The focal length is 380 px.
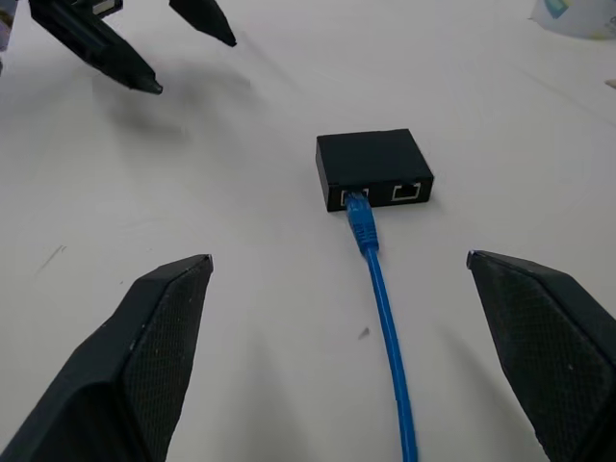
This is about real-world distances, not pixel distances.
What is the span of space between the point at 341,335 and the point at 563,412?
3.66 inches

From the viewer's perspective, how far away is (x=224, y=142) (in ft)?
0.797

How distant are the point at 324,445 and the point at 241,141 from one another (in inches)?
7.09

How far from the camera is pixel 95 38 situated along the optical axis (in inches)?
8.00

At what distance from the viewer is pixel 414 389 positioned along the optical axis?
137 mm

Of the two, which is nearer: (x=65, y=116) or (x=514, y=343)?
(x=514, y=343)

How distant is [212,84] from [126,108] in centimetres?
6.5

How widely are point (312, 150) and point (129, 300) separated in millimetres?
182

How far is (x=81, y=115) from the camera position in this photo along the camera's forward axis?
10.52 inches

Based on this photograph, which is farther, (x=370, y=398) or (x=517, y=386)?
(x=370, y=398)

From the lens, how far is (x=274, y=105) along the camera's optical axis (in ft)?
0.891

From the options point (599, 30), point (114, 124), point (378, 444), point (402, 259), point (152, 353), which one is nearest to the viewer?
point (152, 353)

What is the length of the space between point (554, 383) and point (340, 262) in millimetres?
115

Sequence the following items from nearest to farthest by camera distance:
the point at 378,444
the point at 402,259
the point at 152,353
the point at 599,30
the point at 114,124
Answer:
the point at 152,353, the point at 378,444, the point at 402,259, the point at 114,124, the point at 599,30

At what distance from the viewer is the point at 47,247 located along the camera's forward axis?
189 millimetres

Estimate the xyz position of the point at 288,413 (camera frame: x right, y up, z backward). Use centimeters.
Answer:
(-0.5, -6.4, -13.2)

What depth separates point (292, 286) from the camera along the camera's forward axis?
169 millimetres

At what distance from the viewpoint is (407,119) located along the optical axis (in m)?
0.258

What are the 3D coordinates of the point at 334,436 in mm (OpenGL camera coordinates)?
(11, -70, -128)

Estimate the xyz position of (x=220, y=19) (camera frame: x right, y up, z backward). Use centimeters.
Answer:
(-5.6, 14.4, -25.6)

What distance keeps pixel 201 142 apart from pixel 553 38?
0.341 metres

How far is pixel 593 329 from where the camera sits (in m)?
0.062

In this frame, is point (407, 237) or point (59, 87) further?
point (59, 87)
